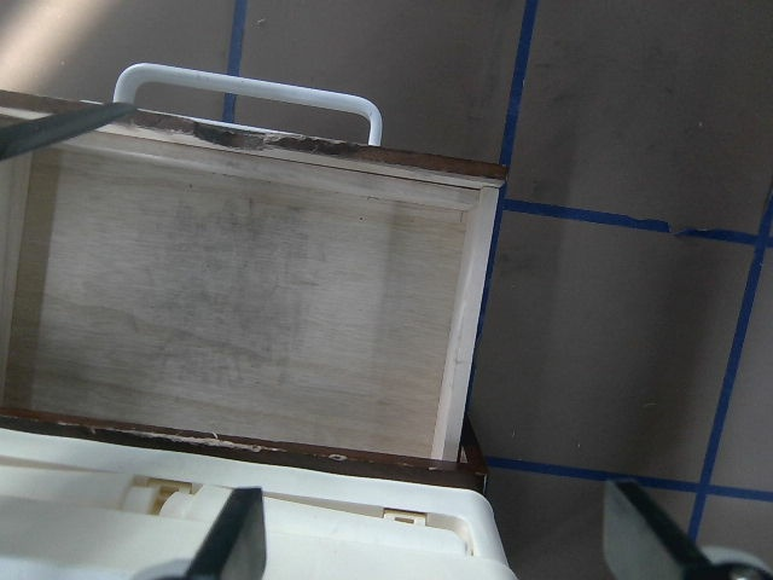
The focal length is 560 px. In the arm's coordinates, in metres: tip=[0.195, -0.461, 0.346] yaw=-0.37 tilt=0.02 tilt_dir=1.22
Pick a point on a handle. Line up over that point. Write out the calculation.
Handle: at (140, 73)
Where the gripper would land: (409, 349)
Gap right in the image ~ -0.158 m
Gap up in the image ~ 0.178 m
Image right, in the arm's axes = (cos(yaw), sin(yaw)) = (cos(-0.37), sin(-0.37)) = (0.932, -0.362)
Image up, in the arm's axes = (-sin(yaw), cos(yaw)) = (0.362, 0.932)
Move = gap right * image right + gap up * image up = -0.158 * (0.932, -0.362) + 0.178 * (0.362, 0.932) = (-0.083, 0.223) m
New position = tip + move = (0.195, -0.461) + (-0.083, 0.223) = (0.112, -0.238) m
Length of the move = sqrt((-0.083)**2 + 0.223**2) = 0.238 m
Lined up already (within 0.02 m)? 0.238 >= 0.02, so no
